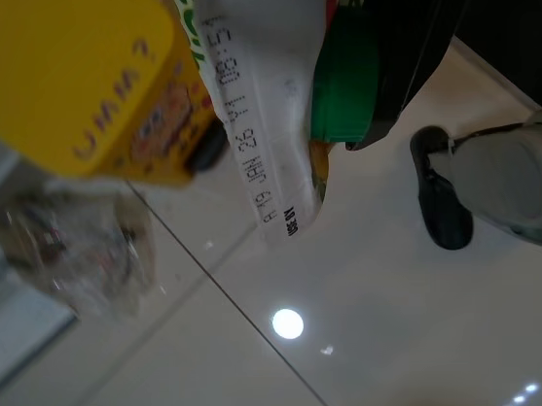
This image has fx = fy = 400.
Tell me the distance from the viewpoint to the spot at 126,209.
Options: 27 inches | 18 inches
27 inches
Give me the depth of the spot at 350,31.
3 inches
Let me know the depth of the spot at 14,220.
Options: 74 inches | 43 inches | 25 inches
25 inches
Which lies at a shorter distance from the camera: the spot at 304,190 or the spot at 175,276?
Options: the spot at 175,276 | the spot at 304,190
the spot at 304,190
